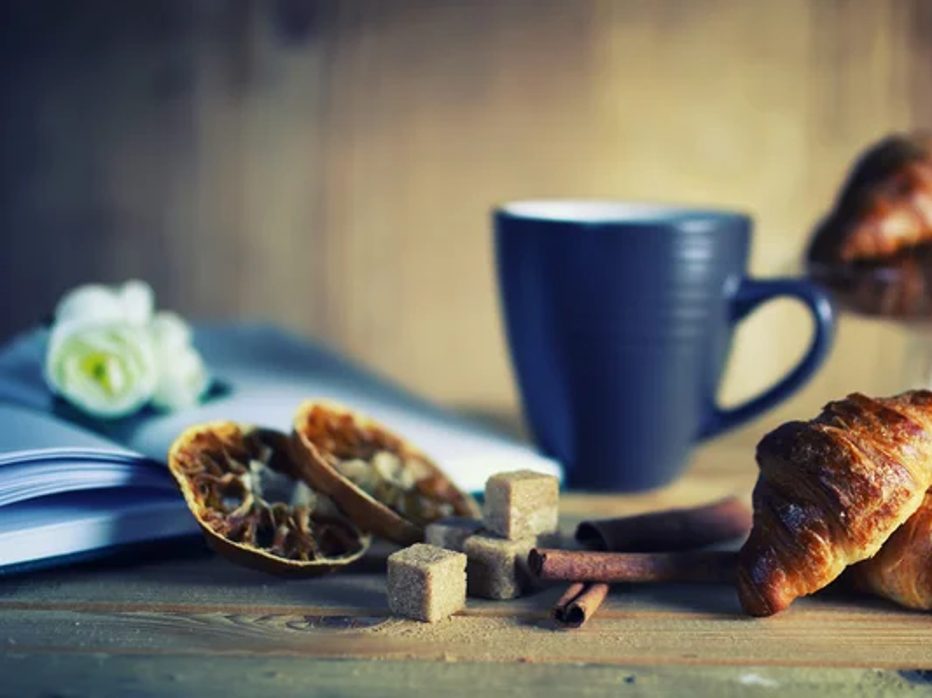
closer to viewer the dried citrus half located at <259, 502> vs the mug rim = The dried citrus half
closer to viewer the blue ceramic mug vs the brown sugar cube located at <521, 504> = The brown sugar cube
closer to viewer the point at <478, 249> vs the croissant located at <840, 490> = The croissant located at <840, 490>
